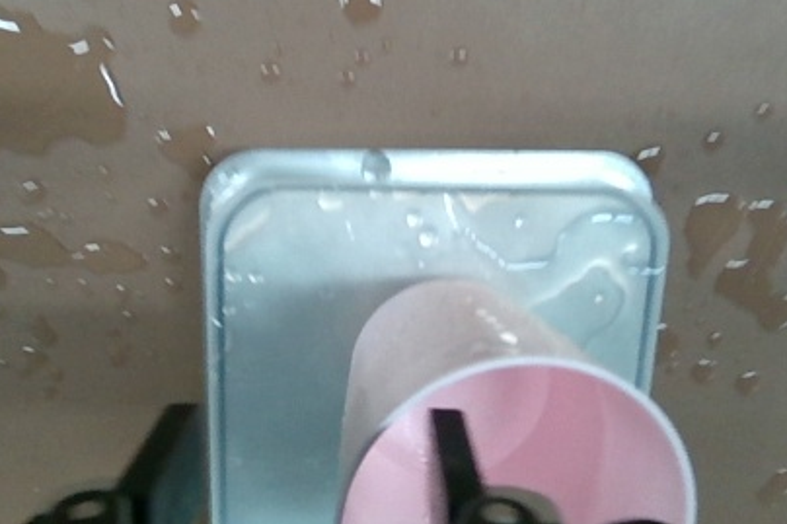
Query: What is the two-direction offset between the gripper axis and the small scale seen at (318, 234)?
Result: 0.2 centimeters to the left; 4.4 centimeters up
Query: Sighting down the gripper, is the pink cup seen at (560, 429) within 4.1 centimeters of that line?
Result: no
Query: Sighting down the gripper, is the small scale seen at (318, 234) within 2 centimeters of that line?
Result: no
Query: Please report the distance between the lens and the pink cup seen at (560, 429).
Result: about 22.4 centimeters
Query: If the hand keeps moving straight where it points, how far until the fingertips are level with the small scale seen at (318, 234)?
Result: about 6.3 centimeters
